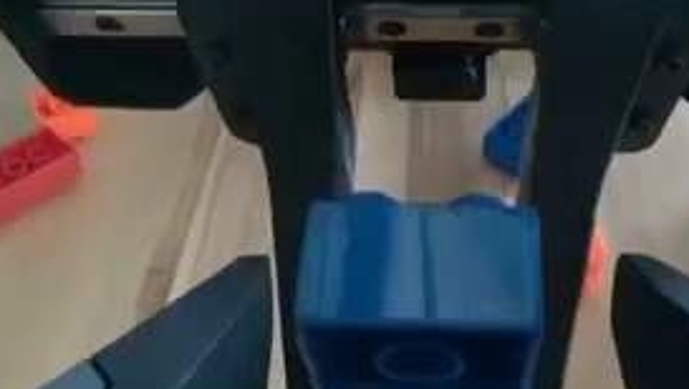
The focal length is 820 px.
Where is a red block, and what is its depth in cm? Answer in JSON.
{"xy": [23, 173], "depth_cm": 45.6}
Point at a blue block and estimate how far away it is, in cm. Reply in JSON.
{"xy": [417, 276], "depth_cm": 9.7}
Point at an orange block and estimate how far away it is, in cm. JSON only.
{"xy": [69, 125], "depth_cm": 49.5}
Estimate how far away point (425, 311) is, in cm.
9.4
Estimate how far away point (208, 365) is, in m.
0.078
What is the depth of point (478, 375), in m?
0.102
